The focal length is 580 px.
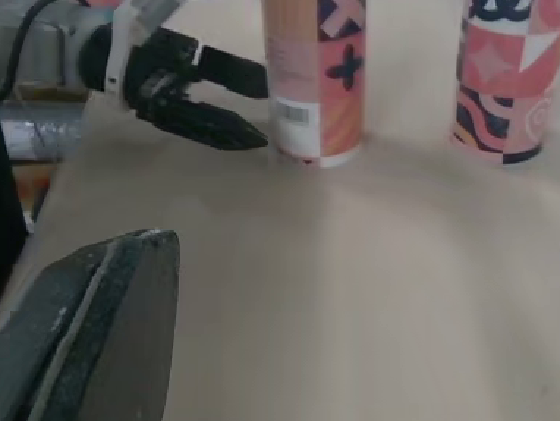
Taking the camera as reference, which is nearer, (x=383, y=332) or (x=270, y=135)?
(x=383, y=332)

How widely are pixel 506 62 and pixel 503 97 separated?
0.077ft

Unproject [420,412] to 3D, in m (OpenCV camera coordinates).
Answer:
(0.062, 0.090, 0.252)

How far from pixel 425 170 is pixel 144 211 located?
0.617ft

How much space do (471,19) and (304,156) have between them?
0.459ft

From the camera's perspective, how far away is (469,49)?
0.354 metres

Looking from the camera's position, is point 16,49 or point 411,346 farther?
point 16,49

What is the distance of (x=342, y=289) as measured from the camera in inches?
12.29

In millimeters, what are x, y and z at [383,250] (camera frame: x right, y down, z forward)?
(61, 23, 333)

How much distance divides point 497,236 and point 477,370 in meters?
0.099

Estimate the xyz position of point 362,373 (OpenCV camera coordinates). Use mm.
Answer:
(39, 77, 271)

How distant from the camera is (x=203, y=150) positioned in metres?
0.418

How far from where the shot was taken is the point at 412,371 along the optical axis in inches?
10.61

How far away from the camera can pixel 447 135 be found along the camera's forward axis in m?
0.419

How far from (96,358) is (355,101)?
33.7 centimetres

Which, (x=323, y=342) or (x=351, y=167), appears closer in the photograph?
(x=323, y=342)

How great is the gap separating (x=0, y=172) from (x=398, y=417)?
73.0 cm

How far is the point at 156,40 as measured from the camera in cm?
39.0

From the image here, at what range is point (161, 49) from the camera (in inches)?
15.45

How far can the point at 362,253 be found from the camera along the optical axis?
33.2 cm

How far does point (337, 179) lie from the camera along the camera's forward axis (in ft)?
1.263
